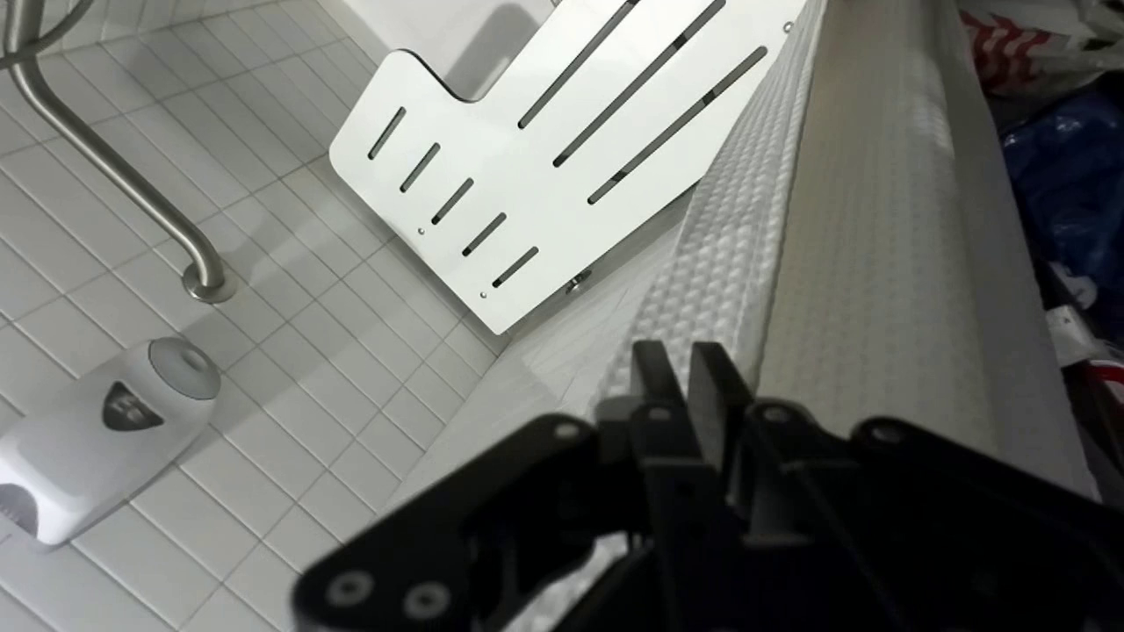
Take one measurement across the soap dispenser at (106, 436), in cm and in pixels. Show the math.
Physical span ≈ 15.4 cm
Endpoints: (69, 384), (142, 488)
Apparent span = √((142 − 69)² + (488 − 384)²) = 127 px
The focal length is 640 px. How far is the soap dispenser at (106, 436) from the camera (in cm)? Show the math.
Distance = focal length × physical span ÷ apparent span = 640 × 15.4 ÷ 127 = 77.6 cm
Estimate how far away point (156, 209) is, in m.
1.031
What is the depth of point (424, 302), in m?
1.370
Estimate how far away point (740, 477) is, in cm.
13.1
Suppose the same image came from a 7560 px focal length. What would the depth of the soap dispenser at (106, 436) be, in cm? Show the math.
Distance = focal length × physical span ÷ apparent span = 7560 × 15.4 ÷ 127 = 916.7 cm
